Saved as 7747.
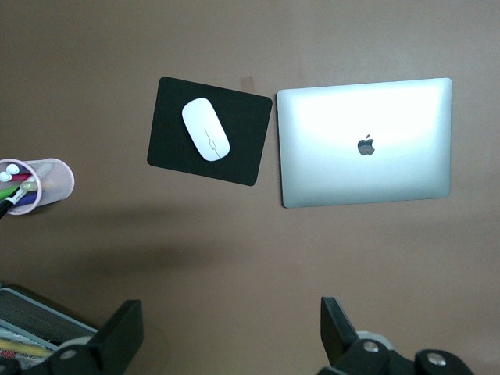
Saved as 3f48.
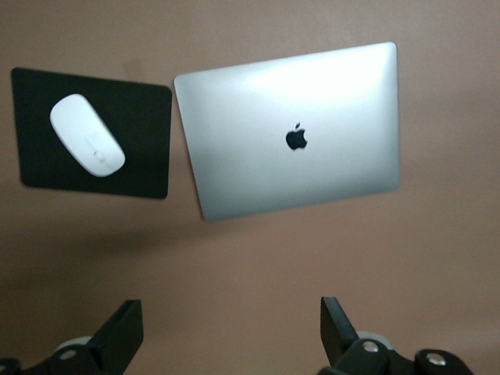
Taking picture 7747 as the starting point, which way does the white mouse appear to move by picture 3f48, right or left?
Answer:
left
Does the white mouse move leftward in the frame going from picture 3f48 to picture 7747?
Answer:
no
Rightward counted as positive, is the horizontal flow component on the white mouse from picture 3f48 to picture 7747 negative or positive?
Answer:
positive
